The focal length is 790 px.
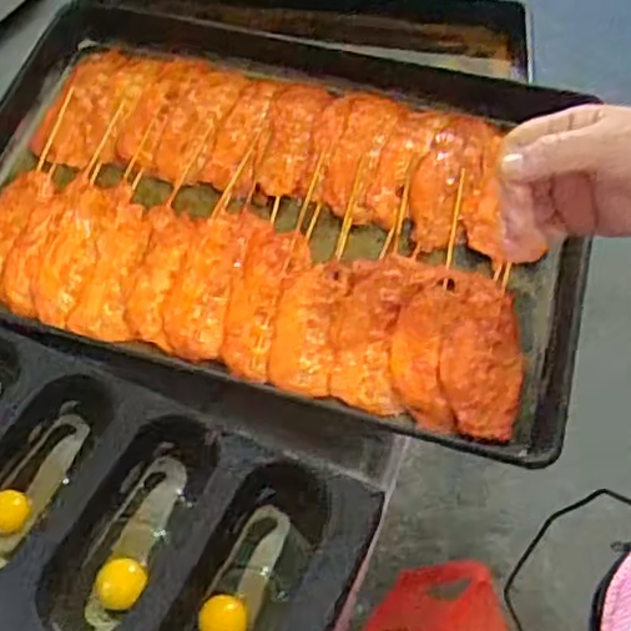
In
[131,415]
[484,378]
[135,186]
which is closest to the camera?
[131,415]

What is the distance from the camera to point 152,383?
0.645 m

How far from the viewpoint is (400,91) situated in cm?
86.0

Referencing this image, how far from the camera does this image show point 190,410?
645mm

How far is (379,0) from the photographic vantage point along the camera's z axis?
1.078 meters

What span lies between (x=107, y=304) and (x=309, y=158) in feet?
0.853

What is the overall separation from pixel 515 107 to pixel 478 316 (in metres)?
0.263

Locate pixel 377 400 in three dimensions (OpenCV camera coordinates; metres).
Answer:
(0.053, 0.074, 0.694)

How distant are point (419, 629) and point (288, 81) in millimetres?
707

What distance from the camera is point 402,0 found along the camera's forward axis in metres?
1.085

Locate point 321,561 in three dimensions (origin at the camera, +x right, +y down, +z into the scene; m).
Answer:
(0.004, 0.180, 0.583)

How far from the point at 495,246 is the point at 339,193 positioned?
6.32 inches

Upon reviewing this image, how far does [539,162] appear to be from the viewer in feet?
1.413

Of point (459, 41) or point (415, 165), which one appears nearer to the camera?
point (415, 165)

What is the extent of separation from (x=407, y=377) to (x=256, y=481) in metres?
0.179

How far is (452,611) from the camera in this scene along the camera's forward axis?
105.9cm

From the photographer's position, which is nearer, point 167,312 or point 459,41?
point 167,312

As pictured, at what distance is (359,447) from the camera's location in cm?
67.7

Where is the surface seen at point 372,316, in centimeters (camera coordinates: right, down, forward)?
(5.1, 0.0, 73.1)

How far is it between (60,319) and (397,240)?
1.088 feet

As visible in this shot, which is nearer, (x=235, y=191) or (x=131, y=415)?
(x=131, y=415)

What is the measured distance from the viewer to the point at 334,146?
829 mm

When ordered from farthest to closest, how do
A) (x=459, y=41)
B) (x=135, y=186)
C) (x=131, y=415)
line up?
(x=459, y=41) → (x=135, y=186) → (x=131, y=415)
